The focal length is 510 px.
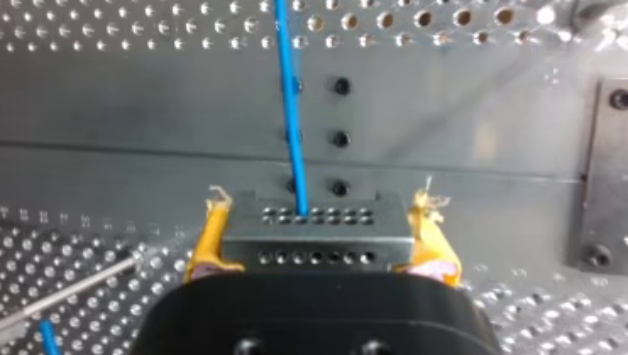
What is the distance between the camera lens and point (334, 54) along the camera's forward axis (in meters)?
0.294

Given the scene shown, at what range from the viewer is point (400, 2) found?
27.7 cm

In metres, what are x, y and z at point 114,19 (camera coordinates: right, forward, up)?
(-0.129, 0.338, 0.102)

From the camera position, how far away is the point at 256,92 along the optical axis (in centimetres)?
31.4

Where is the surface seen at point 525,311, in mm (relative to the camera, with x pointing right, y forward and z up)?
(120, 285, -76)

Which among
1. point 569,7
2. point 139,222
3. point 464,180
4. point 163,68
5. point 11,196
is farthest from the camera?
point 11,196

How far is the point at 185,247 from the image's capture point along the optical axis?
0.353 meters

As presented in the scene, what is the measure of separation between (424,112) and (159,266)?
213 mm

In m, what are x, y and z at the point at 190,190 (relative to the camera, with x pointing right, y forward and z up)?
(-0.083, 0.343, -0.009)

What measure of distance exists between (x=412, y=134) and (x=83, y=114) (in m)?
0.229

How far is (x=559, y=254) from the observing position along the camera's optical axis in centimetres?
27.3

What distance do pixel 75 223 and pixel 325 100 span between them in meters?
0.218

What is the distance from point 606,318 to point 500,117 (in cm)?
12.3

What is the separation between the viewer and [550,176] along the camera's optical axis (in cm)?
26.7

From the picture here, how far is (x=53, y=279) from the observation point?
1.315 feet

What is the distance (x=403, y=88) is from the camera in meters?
0.284

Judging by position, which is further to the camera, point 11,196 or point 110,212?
point 11,196

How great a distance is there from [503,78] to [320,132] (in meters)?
0.105

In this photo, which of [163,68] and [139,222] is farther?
[139,222]

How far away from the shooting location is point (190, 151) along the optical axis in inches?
13.28

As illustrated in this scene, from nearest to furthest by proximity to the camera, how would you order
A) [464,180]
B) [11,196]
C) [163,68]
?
[464,180], [163,68], [11,196]

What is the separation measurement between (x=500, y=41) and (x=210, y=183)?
0.193m

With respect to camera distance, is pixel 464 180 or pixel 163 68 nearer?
pixel 464 180
